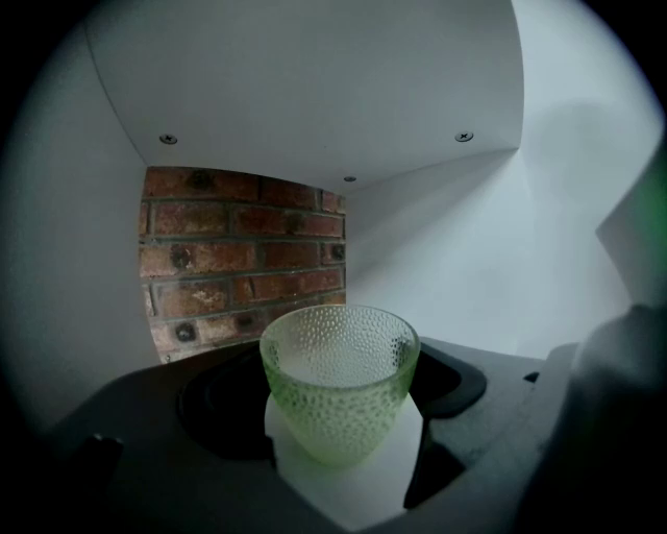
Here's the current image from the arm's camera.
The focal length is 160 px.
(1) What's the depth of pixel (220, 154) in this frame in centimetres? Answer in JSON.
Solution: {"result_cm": 11}
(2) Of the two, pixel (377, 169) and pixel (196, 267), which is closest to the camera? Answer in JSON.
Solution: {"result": "pixel (377, 169)"}
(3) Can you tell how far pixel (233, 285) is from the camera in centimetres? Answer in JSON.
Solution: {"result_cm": 22}
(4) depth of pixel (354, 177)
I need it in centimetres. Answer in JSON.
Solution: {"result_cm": 18}
